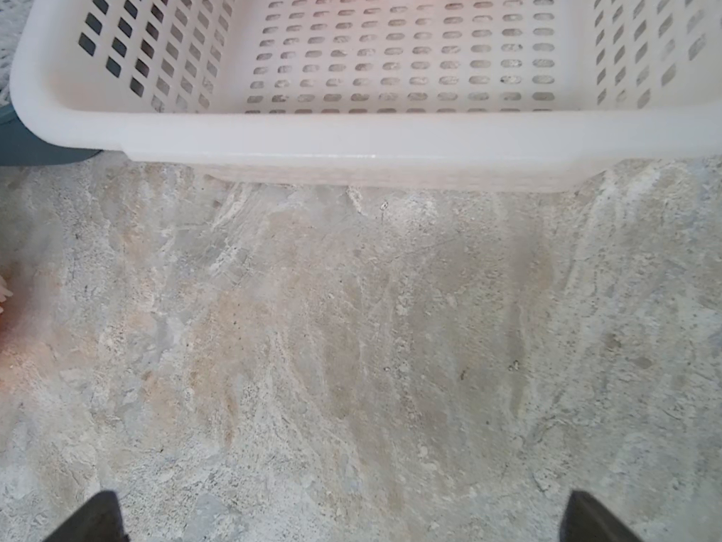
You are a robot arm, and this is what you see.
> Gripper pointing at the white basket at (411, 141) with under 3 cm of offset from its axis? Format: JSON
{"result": false}
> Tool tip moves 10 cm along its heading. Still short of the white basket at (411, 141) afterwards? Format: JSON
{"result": false}
